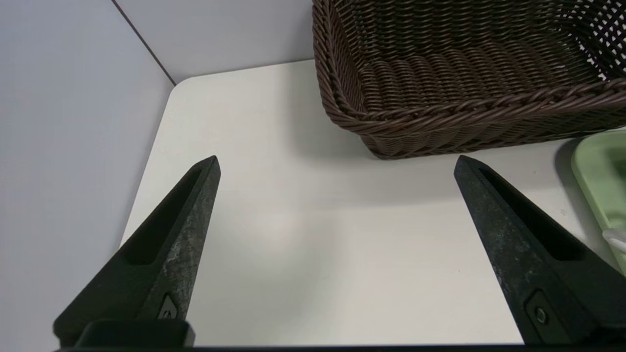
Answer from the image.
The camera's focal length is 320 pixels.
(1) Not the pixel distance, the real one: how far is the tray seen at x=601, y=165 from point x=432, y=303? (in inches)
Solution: 7.2 inches.
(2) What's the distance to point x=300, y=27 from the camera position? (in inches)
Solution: 14.7 inches.
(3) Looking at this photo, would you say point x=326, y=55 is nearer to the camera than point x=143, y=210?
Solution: Yes.
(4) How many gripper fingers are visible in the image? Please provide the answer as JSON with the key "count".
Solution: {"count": 2}
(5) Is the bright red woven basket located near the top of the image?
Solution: The woven basket is dark brown, not red.
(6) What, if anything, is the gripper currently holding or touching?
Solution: Nothing.
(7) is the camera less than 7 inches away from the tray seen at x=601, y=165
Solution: No.
